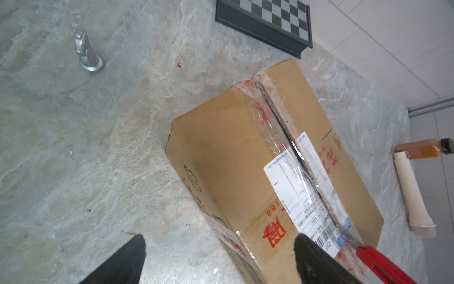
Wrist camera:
Input: With pixel x growing to the right, is the x of the red box cutter minus the x of the silver chess knight positive or negative?
A: positive
B: negative
Output: A
Input: Sweeping right in the camera image, does the gripper travel away from or toward the red box cutter?
A: away from
B: toward
Output: B
Input: Which side should I shove the silver chess knight from, left or right, so it slides out of the frame across the more distant side edge?
A: left
B: right
Output: A
